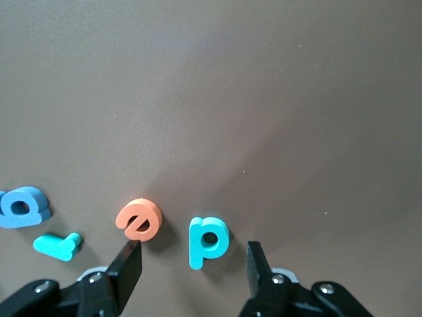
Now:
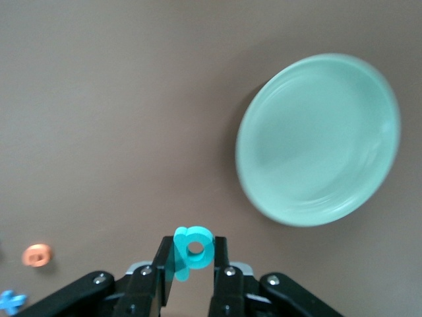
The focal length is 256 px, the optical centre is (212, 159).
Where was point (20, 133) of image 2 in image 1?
[51, 18]
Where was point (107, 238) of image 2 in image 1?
[252, 189]
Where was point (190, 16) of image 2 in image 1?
out of view
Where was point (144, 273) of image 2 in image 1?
on the gripper
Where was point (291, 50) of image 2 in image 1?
out of view
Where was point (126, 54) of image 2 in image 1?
out of view
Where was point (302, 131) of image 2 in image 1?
out of view
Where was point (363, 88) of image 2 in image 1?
out of view
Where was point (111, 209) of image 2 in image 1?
[248, 125]
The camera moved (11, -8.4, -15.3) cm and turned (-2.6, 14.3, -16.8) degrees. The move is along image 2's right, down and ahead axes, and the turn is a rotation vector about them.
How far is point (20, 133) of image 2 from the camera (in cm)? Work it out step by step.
Match in image 1: (51, 18)
Lens distortion: small
With the camera's turn undone = (51, 18) rotated by (2.6, -14.3, 16.8) degrees = (3, -90)
Parallax in y = -90 − 133 = -223 px
Pixels from centre = -90 − 159 = -249 px
Depth = (focal length × move down − pixels from centre × move ahead) / parallax = (256 × (-8.4) − (-249) × (-15.3)) / (-223) = (-2150.4 − 3809.7) / (-223) = -5960.1 / (-223) = 26.7 cm
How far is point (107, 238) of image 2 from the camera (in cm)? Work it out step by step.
Match in image 1: (252, 189)
Lens distortion: small
With the camera's turn undone = (252, 189) rotated by (2.6, -14.3, 16.8) degrees = (180, 178)
Parallax in x = 180 − 107 = 73 px
Pixels from centre = 180 − 212 = -32 px
Depth = (focal length × move right − pixels from centre × move ahead) / parallax = (256 × 11 − (-32) × (-15.3)) / 73 = (2816 − 489.6) / 73 = 2326.4 / 73 = 31.9 cm
